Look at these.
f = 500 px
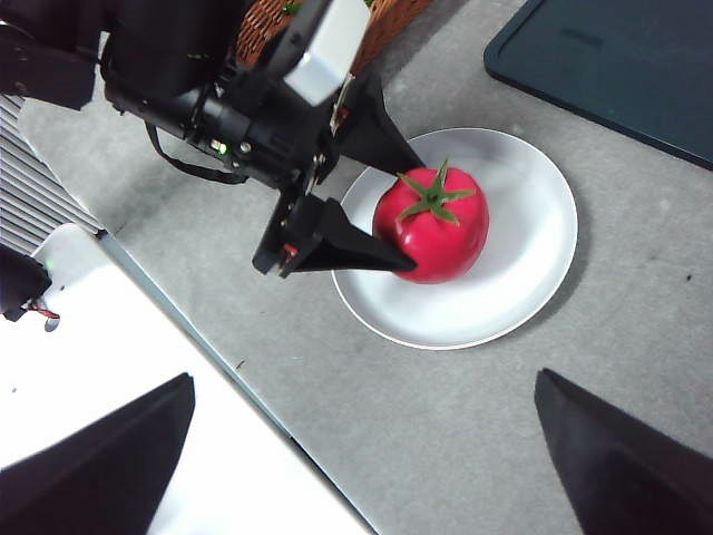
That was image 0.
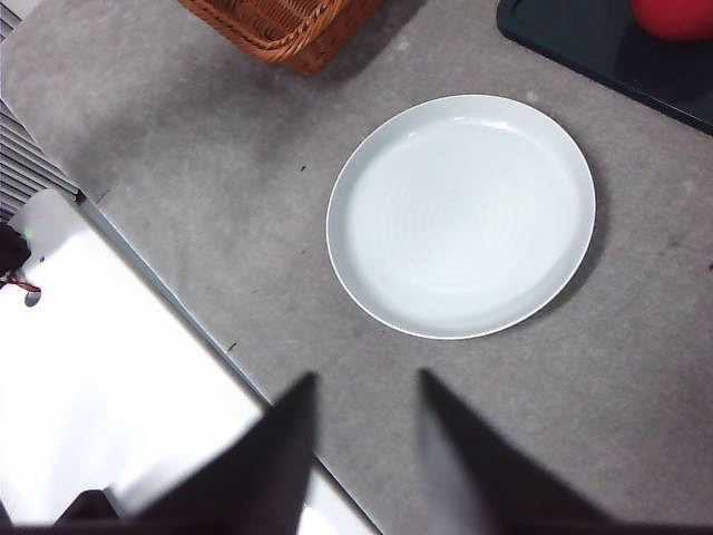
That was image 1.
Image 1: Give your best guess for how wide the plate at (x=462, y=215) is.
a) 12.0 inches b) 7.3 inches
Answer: b) 7.3 inches
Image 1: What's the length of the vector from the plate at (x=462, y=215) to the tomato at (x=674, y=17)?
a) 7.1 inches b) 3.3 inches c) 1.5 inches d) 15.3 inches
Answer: a) 7.1 inches
